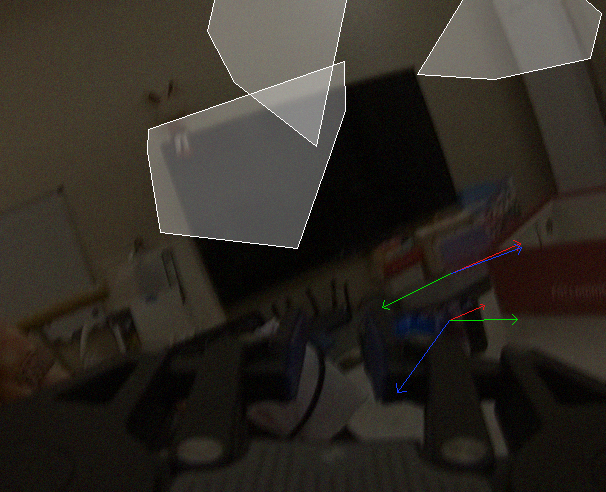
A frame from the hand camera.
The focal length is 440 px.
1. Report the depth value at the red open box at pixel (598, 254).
0.46 meters
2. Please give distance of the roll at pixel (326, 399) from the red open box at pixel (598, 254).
0.44 meters
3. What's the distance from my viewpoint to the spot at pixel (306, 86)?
1.99 meters
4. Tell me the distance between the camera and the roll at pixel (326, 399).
0.19 meters
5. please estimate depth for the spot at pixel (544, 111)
2.05 meters
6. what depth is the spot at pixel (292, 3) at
1.96 meters
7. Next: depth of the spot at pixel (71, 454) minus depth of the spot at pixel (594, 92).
-1.89 meters
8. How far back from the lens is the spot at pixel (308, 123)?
1.94 meters
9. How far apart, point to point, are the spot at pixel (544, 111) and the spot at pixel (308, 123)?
1.28 meters
